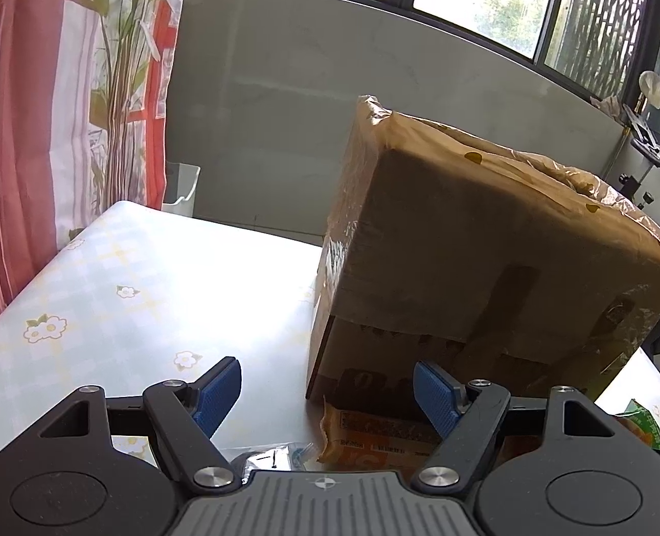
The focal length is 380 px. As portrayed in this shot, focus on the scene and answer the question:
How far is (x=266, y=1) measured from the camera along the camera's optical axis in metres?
1.128

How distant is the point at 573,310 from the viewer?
24.4cm

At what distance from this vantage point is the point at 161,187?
0.771m

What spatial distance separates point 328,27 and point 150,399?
145.5 cm

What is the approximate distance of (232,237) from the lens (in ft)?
1.688

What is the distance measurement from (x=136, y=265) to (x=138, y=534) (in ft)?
1.354

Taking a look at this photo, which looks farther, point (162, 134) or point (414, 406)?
point (162, 134)

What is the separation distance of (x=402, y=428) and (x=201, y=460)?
23.8 cm

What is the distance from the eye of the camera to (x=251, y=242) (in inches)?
20.28

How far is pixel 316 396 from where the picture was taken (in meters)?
0.299

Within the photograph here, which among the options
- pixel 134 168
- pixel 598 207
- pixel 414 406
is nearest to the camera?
pixel 598 207

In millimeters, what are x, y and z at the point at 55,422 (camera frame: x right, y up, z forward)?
(-65, -37, 68)

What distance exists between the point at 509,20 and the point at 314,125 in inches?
42.74

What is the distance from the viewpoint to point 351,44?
1.260 m

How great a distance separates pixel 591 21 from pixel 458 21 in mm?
911

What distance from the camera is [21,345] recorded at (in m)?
0.258

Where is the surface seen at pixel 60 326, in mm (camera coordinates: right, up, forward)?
(-255, -55, 294)

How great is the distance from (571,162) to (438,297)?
6.259ft

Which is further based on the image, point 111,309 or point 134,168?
point 134,168

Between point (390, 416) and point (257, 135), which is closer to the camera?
point (390, 416)

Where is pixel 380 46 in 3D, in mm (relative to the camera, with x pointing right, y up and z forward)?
(192, 843, 1275)

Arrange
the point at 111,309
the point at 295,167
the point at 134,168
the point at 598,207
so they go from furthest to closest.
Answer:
1. the point at 295,167
2. the point at 134,168
3. the point at 111,309
4. the point at 598,207

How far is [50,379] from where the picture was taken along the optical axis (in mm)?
245
